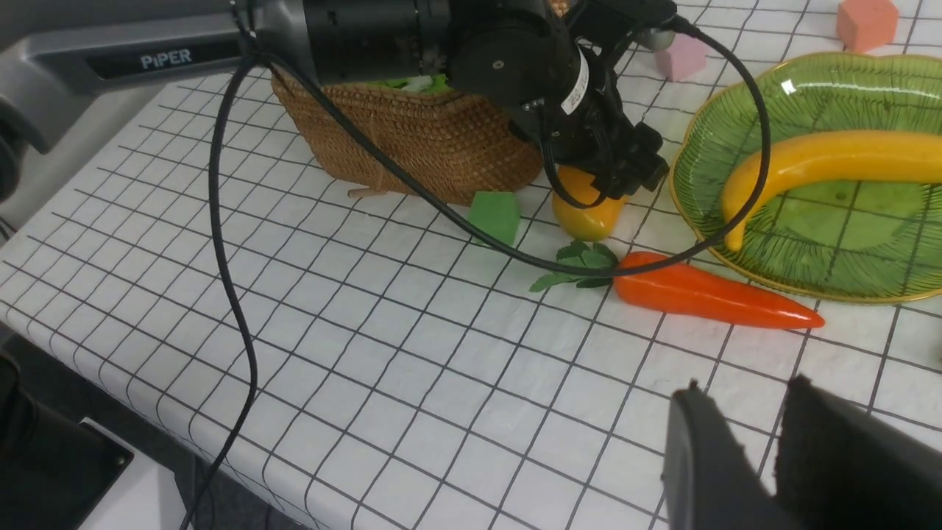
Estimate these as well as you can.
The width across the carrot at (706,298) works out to 3 cm.
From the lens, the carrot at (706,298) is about 48 cm away.
